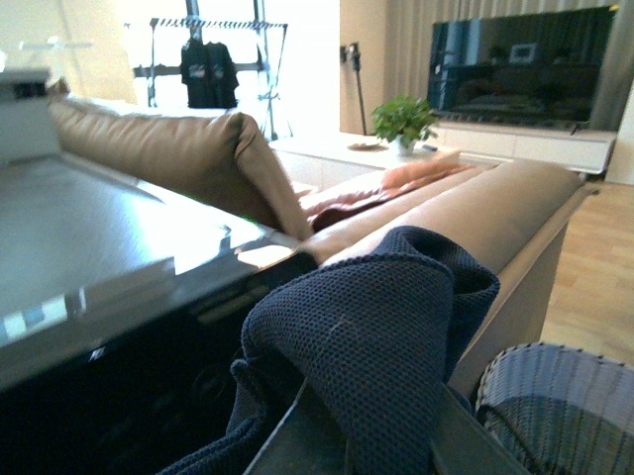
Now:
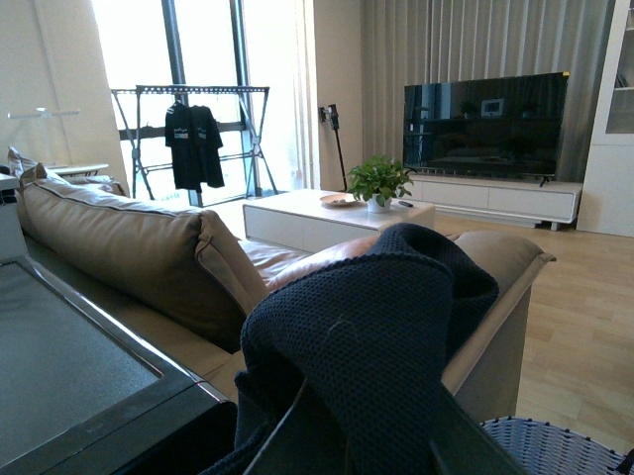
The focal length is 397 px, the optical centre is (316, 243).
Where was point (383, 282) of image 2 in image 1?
on the gripper
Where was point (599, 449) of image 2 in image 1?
[632, 375]
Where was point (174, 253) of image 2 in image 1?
[213, 156]
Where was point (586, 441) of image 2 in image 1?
[620, 367]
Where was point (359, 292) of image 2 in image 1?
on the gripper
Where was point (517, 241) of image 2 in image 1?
[561, 170]
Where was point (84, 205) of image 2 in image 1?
[112, 117]
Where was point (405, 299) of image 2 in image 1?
on the gripper
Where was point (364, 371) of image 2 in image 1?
on the gripper
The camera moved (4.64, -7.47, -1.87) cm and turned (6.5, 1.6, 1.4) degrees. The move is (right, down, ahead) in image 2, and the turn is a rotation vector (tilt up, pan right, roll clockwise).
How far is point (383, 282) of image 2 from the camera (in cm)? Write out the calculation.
In image 1: it moves with the camera, so can't triangulate
Depth ≈ 6.8 cm
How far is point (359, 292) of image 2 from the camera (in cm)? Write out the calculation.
In image 1: it moves with the camera, so can't triangulate
Depth ≈ 6.7 cm
